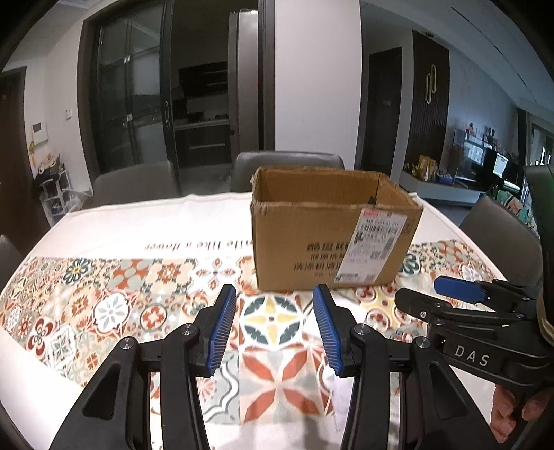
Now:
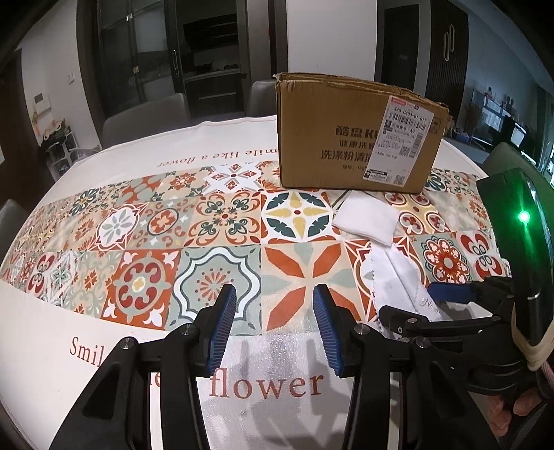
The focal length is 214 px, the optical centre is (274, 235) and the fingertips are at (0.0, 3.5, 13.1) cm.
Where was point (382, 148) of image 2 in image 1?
[352, 256]
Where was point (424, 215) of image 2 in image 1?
[392, 308]
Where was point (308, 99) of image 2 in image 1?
[280, 221]
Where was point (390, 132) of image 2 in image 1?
[361, 241]
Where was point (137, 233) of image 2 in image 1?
[131, 325]
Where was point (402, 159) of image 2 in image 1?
[372, 261]
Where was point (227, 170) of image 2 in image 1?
[209, 265]
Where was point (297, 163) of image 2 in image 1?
[272, 273]
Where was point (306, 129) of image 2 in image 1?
[279, 246]
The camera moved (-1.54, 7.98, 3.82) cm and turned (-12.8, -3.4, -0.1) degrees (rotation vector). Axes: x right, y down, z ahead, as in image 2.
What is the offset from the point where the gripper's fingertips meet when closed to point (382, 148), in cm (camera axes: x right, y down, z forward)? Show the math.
Match in image 1: (352, 256)
Lens distortion: too large to triangulate
Estimated depth ≈ 23.4 cm
Right of the camera ≈ 13.9 cm
Down from the camera ≈ -11.2 cm
From the fingertips = (right, down, depth) - fingertips = (13.9, -11.2, 23.4) - (0.0, 3.5, 13.1) = (13.9, -14.7, 10.3) cm
Between the fingers? no
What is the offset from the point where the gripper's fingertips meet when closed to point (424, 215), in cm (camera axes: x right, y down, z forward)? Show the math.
Match in image 1: (392, 308)
Lens distortion: too large to triangulate
Estimated depth ≈ 25.3 cm
Right of the camera ≈ 21.8 cm
Down from the camera ≈ -2.9 cm
From the fingertips = (right, down, depth) - fingertips = (21.8, -2.9, 25.3) - (0.0, 3.5, 13.1) = (21.8, -6.4, 12.2) cm
Between the fingers? no
